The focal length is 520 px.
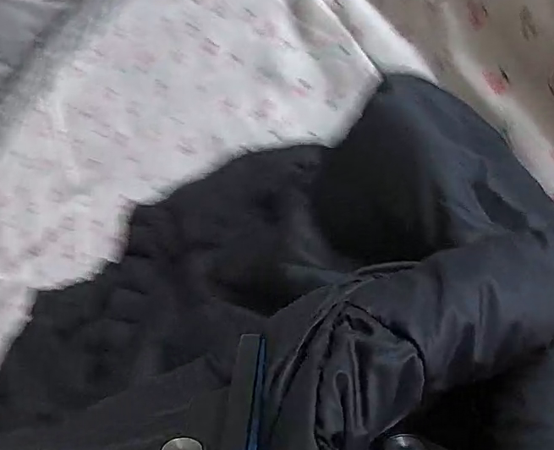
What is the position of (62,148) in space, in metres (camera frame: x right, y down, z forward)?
(-0.216, -0.075, 0.486)

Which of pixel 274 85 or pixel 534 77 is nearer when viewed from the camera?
pixel 534 77

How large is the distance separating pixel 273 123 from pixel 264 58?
2.39 inches

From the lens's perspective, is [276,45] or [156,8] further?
[156,8]

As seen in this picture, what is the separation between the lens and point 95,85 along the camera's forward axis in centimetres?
48.0

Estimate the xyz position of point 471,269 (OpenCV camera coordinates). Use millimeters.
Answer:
(47, 11, 120)

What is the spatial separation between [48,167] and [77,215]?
0.255 feet

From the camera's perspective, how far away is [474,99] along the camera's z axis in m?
0.25

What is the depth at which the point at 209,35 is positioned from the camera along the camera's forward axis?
413 mm

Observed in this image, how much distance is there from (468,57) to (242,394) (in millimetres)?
224

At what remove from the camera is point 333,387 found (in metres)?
0.10

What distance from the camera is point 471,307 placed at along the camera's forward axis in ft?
0.37

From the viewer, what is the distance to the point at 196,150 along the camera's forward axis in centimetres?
38.9

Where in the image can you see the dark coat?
[375, 214]

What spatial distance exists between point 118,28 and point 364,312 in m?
0.47

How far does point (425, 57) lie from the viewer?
281 mm

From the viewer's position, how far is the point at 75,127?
18.96 inches

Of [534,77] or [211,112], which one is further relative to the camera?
[211,112]
